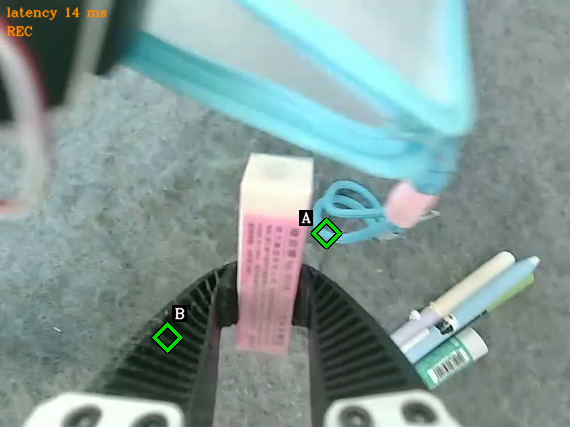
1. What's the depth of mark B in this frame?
3.8 inches
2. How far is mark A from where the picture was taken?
10.5 inches
